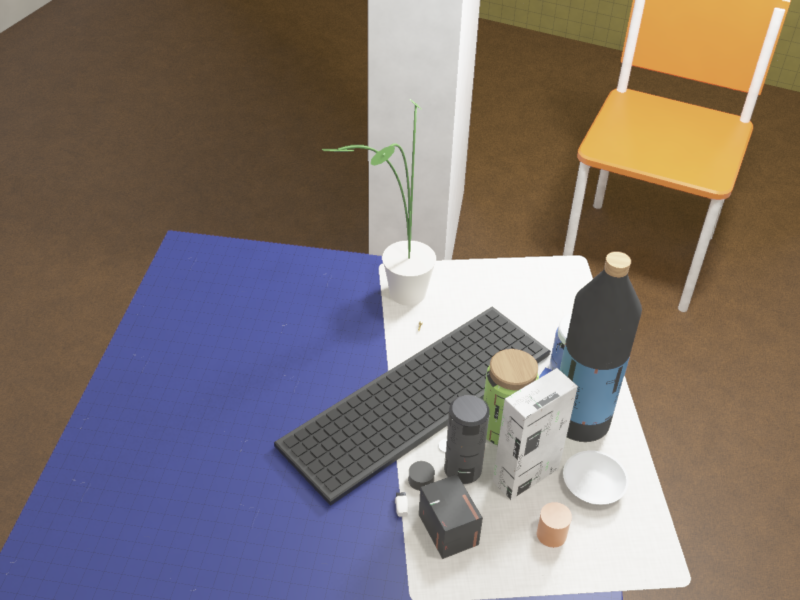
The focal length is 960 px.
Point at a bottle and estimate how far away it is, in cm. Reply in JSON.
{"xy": [600, 347], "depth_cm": 124.5}
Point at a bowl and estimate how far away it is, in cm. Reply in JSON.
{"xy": [595, 477], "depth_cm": 133.1}
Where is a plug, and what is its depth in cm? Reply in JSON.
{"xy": [401, 504], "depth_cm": 128.3}
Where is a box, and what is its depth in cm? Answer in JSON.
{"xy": [533, 433], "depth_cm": 122.4}
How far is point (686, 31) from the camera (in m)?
2.791
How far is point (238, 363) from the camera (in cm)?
147.7
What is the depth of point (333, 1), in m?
4.365
